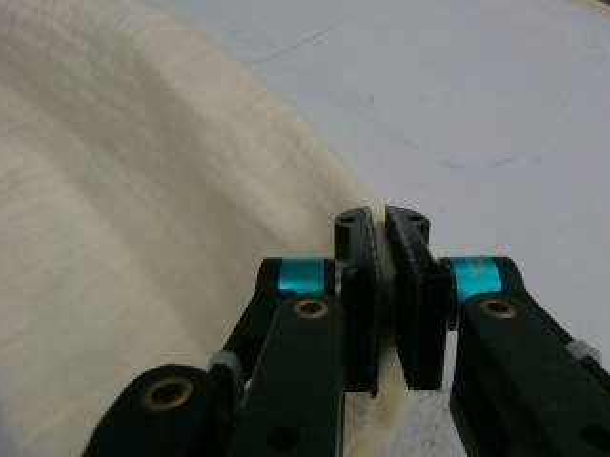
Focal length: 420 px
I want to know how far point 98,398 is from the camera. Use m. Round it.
Its depth is about 0.13m.

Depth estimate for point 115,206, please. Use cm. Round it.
I'd estimate 16cm.

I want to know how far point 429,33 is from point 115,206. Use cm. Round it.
It comes to 20cm.

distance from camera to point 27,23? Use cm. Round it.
About 19cm.

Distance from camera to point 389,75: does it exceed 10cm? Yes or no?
Yes

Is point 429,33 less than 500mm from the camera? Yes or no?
Yes

